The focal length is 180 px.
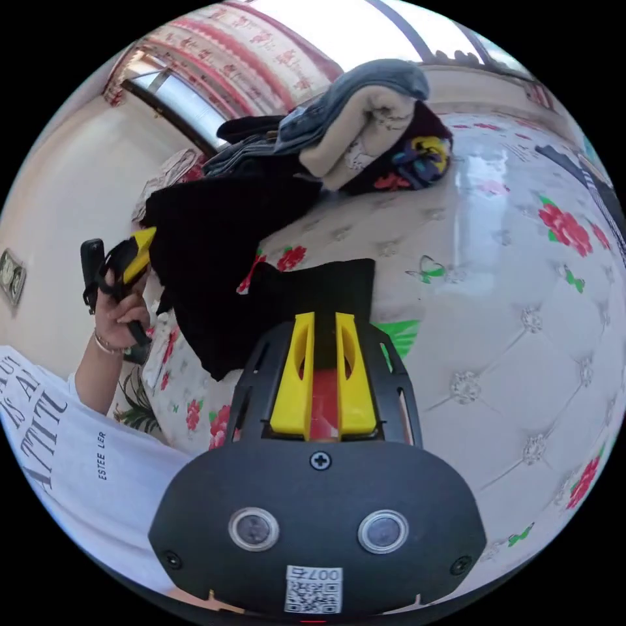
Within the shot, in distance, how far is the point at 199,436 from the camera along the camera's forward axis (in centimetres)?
34.9

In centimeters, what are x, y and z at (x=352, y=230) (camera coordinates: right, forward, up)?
(9.1, 38.3, 20.0)

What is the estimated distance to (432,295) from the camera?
0.224 m

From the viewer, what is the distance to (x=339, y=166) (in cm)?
35.5

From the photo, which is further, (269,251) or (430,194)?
(269,251)

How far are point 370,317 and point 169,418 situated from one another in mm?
704

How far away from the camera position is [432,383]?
0.179 meters

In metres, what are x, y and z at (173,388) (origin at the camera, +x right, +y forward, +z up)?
(-0.515, 0.536, -0.257)

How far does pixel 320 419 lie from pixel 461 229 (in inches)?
15.17

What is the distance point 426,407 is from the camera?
17.0 centimetres

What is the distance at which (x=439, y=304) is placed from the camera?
8.42 inches

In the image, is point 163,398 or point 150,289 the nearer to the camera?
point 163,398

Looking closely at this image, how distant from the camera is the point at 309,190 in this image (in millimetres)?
515

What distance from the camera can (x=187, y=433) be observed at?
379mm

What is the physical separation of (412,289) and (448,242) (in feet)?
0.388

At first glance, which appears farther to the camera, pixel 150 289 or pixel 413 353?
pixel 150 289

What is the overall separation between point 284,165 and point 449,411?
24.53 inches
